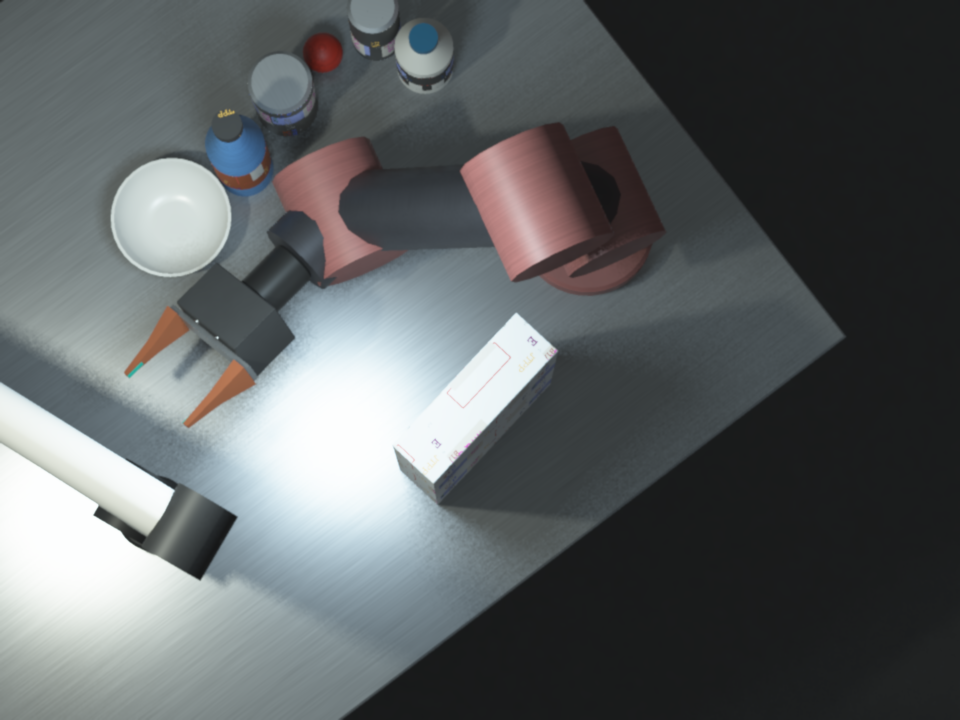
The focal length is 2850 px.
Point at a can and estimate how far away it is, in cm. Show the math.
Pixel: (374, 27)
Edges: (350, 30), (399, 30)
Apparent span = 399 − 350 = 49 px
True span ≈ 5.3 cm
Depth = focal length × true span / apparent span = 2850 × 5.3 / 49 = 308.3 cm
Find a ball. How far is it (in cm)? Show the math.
Pixel: (322, 52)
Edges: (323, 32), (323, 72)
Apparent span = 72 − 32 = 40 px
True span ≈ 4.2 cm
Depth = focal length × true span / apparent span = 2850 × 4.2 / 40 = 299.2 cm
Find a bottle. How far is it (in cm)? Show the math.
Pixel: (424, 55)
Edges: (396, 56), (453, 56)
Apparent span = 453 − 396 = 57 px
True span ≈ 5.9 cm
Depth = focal length × true span / apparent span = 2850 × 5.9 / 57 = 295.0 cm
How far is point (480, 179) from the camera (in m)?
2.678
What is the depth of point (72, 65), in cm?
304.6
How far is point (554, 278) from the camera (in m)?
2.984
